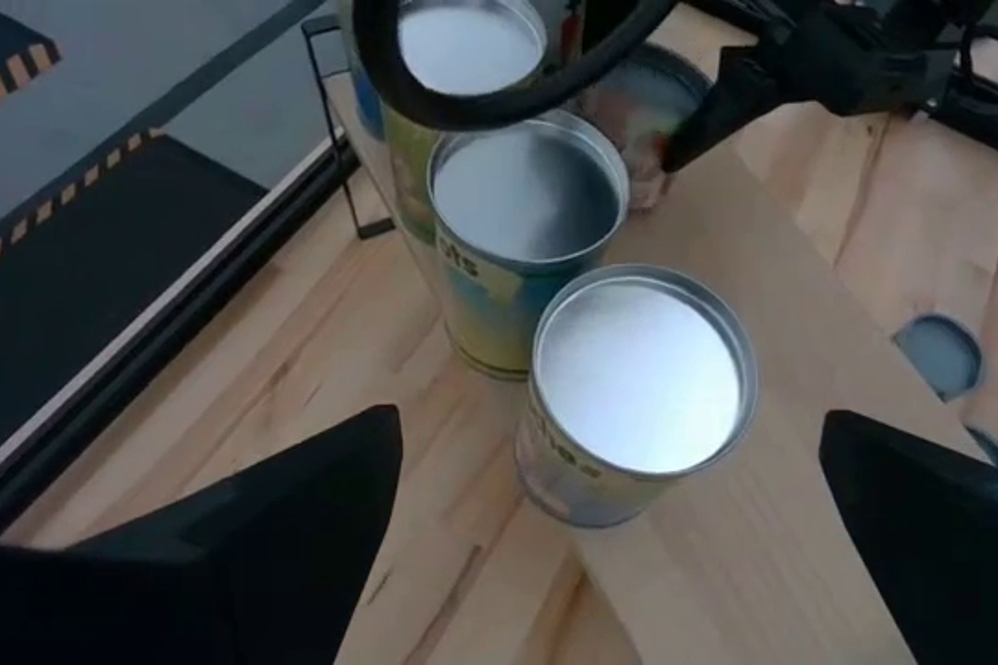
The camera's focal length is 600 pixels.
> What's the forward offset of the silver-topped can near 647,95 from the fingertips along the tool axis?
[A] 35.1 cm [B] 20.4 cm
B
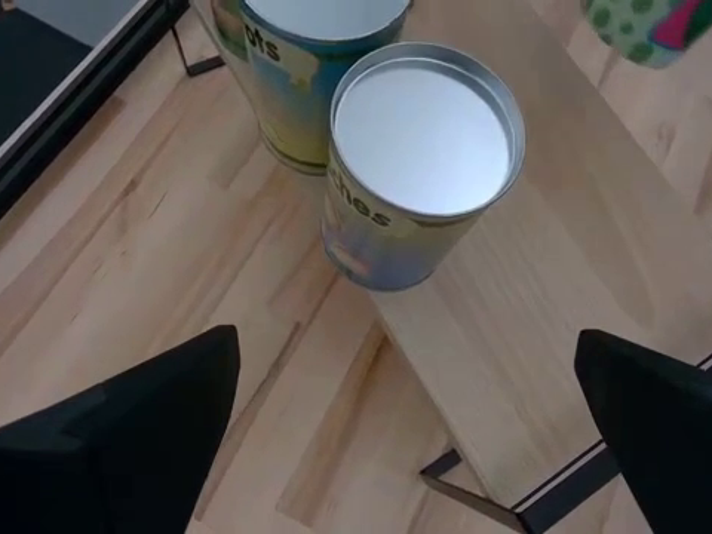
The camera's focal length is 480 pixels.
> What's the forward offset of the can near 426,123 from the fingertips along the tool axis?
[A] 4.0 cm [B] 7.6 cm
B
